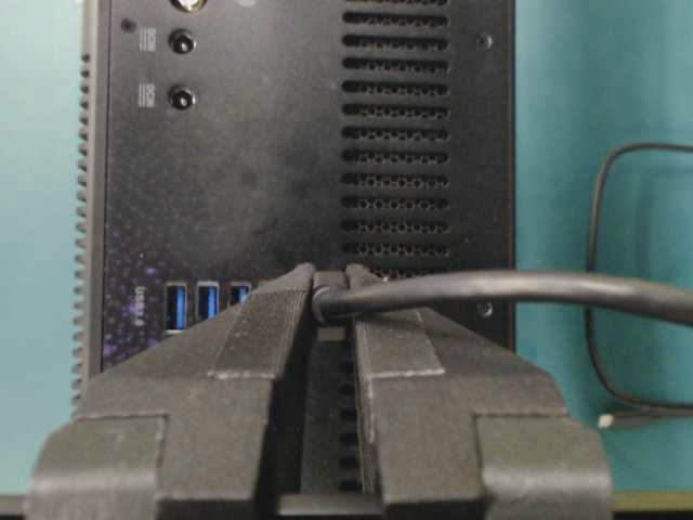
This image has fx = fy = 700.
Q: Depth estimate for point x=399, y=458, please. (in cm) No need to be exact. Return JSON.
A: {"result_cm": 7}
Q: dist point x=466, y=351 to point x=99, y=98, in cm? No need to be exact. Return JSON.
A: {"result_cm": 11}
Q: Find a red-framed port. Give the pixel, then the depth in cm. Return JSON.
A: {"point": null, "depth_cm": null}
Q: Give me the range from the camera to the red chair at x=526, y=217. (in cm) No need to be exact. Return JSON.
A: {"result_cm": null}
